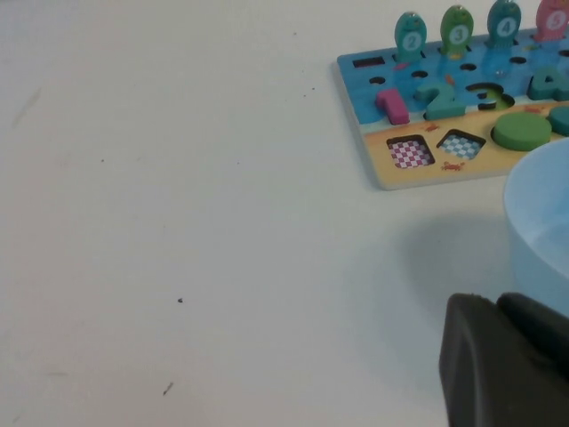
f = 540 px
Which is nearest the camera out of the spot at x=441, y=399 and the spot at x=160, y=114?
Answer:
The spot at x=441, y=399 is closer.
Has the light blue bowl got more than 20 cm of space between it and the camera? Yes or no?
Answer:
Yes.
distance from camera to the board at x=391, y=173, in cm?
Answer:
It's about 34.3 cm away.
